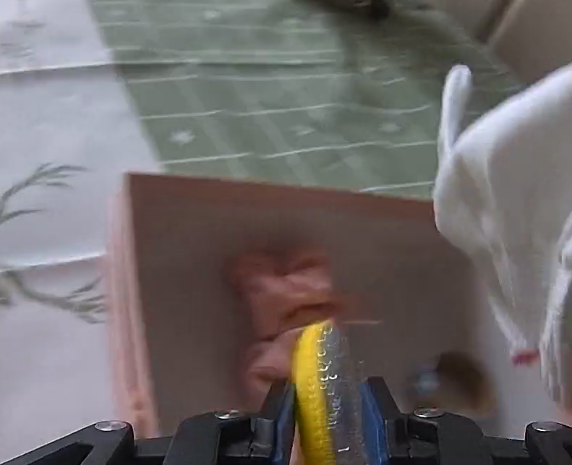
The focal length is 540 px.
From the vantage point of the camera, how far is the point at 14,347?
21.7cm

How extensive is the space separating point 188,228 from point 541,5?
2.130 feet

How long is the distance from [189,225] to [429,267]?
146mm

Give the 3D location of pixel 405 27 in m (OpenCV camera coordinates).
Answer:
(0.158, -0.281, 0.688)

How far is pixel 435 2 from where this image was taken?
78.9cm

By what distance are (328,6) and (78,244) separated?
1.653 ft

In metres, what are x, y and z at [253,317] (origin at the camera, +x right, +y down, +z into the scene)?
(-0.015, 0.038, 0.242)

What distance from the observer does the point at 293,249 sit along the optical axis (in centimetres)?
26.5

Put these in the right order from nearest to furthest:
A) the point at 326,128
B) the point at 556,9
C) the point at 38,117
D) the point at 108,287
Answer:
the point at 108,287
the point at 38,117
the point at 326,128
the point at 556,9

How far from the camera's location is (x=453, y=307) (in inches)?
12.08

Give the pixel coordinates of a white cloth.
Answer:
[564,187]

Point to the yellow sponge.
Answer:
(325, 433)

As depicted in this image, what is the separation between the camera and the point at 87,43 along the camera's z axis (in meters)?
0.411

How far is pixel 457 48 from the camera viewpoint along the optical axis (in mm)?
694

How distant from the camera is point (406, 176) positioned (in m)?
0.421

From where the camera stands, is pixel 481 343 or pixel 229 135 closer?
pixel 481 343

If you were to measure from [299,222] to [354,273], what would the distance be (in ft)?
0.157

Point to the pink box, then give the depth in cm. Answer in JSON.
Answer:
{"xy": [296, 231], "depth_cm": 26.5}

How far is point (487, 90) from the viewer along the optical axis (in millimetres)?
636

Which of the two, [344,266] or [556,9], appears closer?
[344,266]
